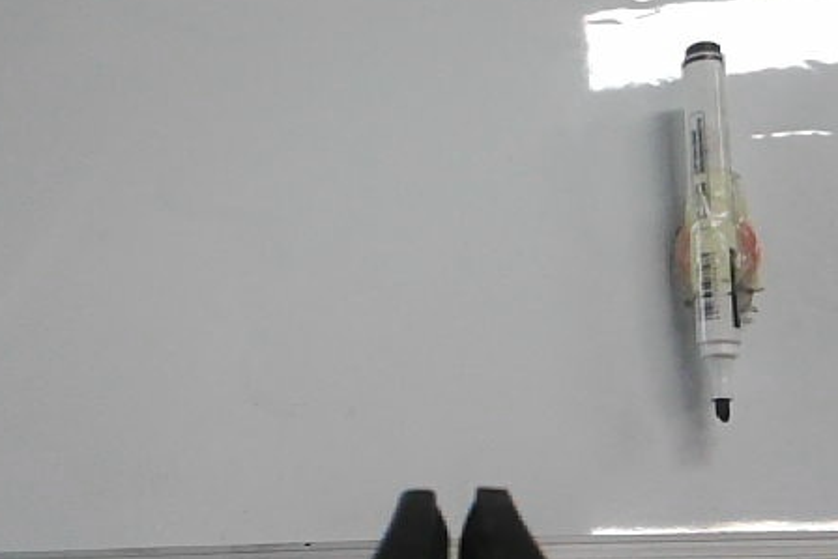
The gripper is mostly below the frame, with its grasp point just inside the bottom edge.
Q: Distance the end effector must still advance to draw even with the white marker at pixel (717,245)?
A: around 0.206 metres
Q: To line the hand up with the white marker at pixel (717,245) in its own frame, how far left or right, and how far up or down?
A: right 0.094 metres, down 0.025 metres
